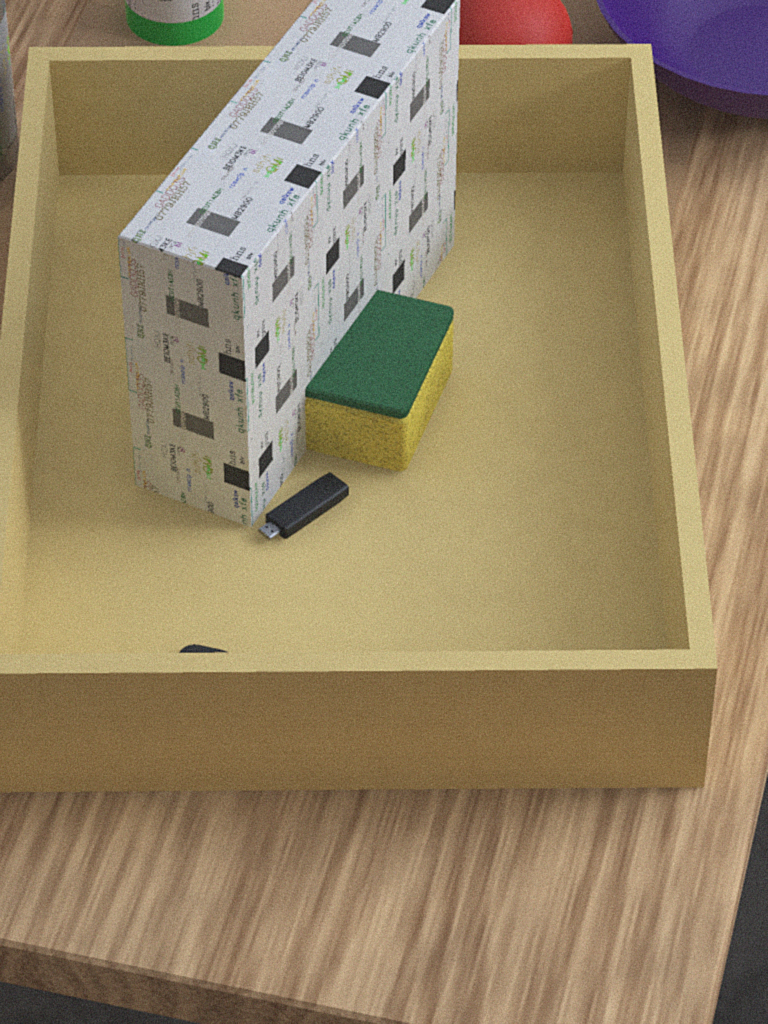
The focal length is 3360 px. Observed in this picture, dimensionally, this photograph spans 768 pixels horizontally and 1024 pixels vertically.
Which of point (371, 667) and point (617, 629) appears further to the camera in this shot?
point (617, 629)

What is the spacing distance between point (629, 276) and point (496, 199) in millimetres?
84

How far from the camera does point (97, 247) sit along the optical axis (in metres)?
1.63

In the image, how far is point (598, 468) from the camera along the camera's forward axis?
1.52 meters

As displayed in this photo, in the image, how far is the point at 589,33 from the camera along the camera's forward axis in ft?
5.74

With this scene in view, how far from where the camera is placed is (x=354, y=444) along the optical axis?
151.7 centimetres

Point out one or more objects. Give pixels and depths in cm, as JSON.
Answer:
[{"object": "plug", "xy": [304, 507], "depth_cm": 149.6}]

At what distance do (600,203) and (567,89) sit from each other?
0.197ft

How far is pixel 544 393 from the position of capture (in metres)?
1.56

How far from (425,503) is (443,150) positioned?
176 mm

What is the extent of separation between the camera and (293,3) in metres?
1.76

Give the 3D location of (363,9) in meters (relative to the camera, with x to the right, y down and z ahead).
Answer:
(-0.009, -0.226, 1.513)

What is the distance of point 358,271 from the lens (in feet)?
4.97

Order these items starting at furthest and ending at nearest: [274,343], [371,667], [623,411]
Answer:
[623,411] > [274,343] > [371,667]

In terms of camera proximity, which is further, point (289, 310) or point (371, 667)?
point (289, 310)

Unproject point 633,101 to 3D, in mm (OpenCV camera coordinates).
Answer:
(119, -196, 1603)

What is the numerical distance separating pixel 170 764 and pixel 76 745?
0.131 feet

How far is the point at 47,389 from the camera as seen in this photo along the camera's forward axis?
155.9 centimetres
